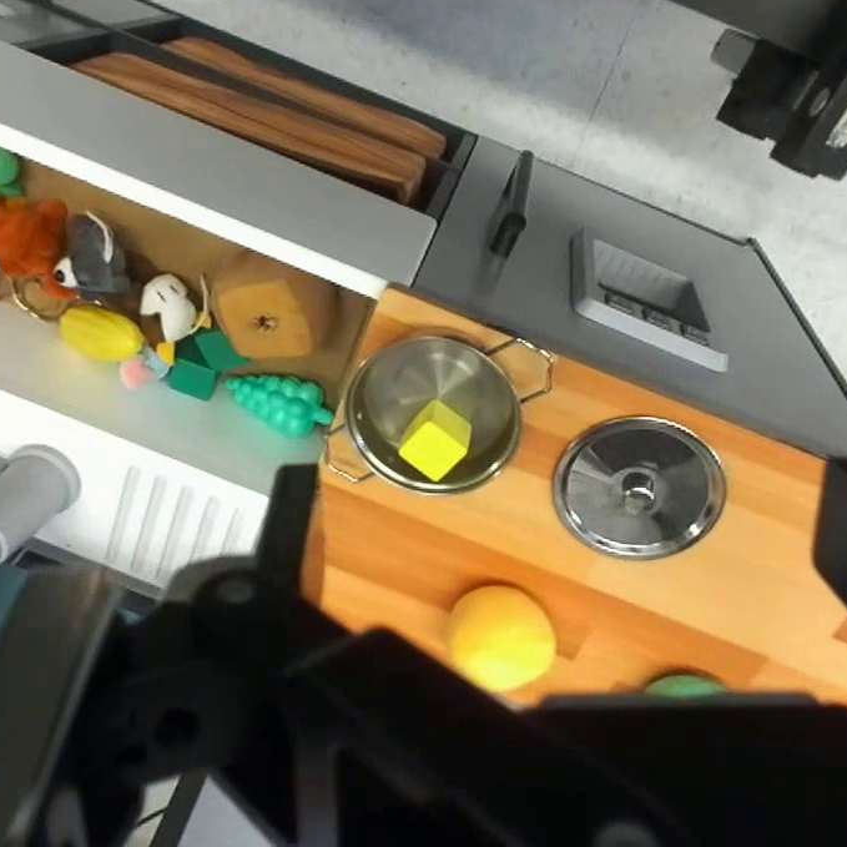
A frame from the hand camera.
In the camera view, which way is the white sink seen at (102, 448) from the smaller two-handled silver pot seen at (423, 371): left or right? left
Please state how far the white sink seen at (102, 448) has to travel left/right, up/down and forward/back, in directions relative to the camera, to get to the yellow cube seen at (435, 440). (Unit: cm) right by 21.2 cm; up by 0.8 cm; back by 6.7 cm
Which direction, right or left, would a robot push the white sink seen at (102, 448) to get it to the knob seen at (640, 488)? right
